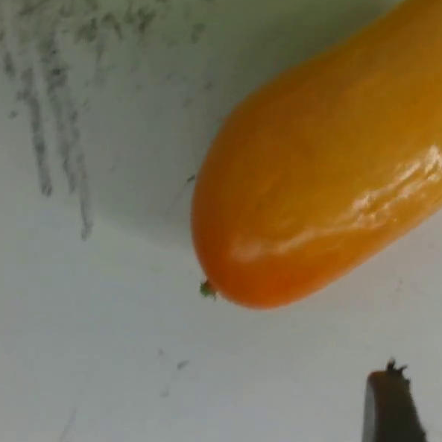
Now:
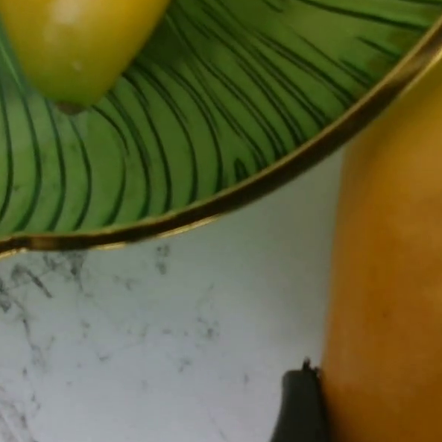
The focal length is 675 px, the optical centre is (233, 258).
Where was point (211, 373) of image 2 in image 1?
[198, 114]
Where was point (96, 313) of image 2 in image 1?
[140, 60]
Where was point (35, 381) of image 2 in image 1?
[87, 95]
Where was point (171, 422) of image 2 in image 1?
[164, 141]
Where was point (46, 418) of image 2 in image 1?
[85, 122]
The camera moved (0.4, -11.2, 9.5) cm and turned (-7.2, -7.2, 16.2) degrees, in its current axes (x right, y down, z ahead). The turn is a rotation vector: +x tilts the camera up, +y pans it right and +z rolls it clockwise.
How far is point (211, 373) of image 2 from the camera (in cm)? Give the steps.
In image 1: (198, 114)
Lens distortion: small
Without the rotation = (198, 114) rotated by (7.2, 7.2, -16.2) degrees = (230, 28)
Disparity in y = 28 − 373 = -345 px
Pixels from centre = 28 − 258 = -230 px
Depth = (focal length × move down − pixels from centre × move ahead) / disparity = (675 × (-11.2) − (-230) × 9.5) / (-345) = (-7560 − (-2185)) / (-345) = -5375 / (-345) = 15.6 cm
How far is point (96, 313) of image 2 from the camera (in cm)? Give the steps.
In image 1: (140, 60)
Lens distortion: small
Without the rotation = (140, 60) rotated by (7.2, 7.2, -16.2) degrees = (157, -8)
Disparity in y = -8 − 313 = -321 px
Pixels from centre = -8 − 258 = -266 px
Depth = (focal length × move down − pixels from centre × move ahead) / disparity = (675 × (-11.2) − (-266) × 9.5) / (-321) = (-7560 − (-2527)) / (-321) = -5033 / (-321) = 15.7 cm
